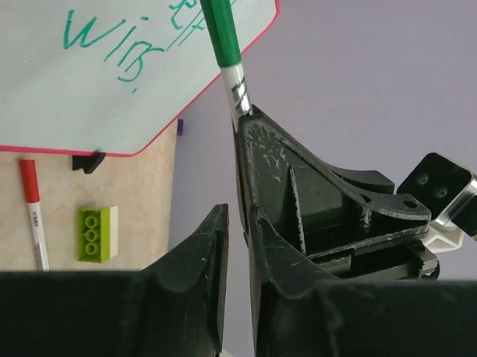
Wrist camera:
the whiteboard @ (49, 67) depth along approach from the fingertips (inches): 4.8
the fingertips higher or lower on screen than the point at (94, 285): higher
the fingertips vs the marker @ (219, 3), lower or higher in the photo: lower
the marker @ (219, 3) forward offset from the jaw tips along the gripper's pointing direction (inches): 2.2
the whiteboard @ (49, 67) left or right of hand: left
